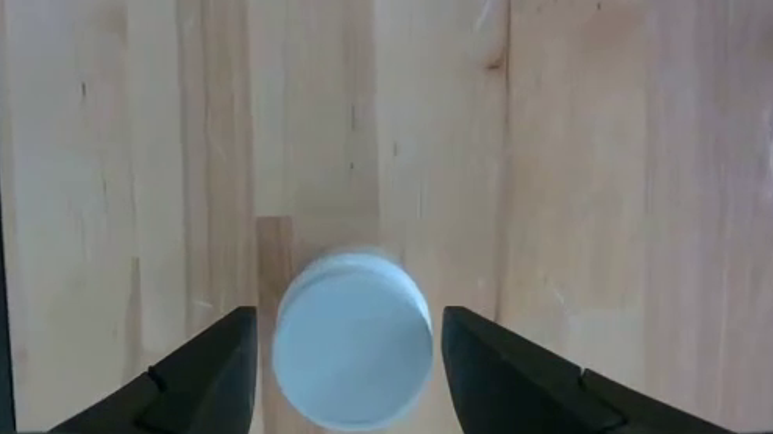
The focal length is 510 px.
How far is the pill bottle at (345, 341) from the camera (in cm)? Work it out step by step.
Real size ≈ 3.3 cm
Edge pixels: (274, 341), (433, 341)
Apparent size = 433 - 274 = 159 px
Distance from the camera = focal length · real size / apparent size = 510 · 3.3 / 159 = 10.6 cm
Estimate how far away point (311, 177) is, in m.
0.178
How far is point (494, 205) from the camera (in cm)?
17.4
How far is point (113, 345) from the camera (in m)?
0.187
